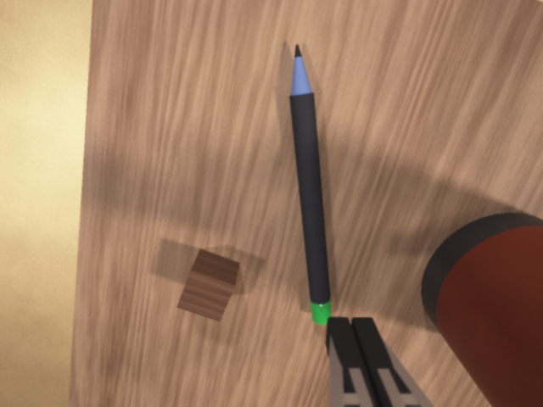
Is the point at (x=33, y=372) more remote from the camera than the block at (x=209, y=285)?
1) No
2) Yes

2

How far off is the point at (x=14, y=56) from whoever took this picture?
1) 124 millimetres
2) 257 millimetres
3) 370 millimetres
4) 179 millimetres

1

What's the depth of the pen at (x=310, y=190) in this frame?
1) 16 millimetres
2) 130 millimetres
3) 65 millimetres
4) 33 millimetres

2

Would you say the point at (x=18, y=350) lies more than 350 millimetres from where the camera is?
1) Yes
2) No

2

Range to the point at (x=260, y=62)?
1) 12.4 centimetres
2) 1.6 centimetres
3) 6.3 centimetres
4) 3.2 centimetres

1

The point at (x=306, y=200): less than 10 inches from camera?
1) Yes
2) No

1

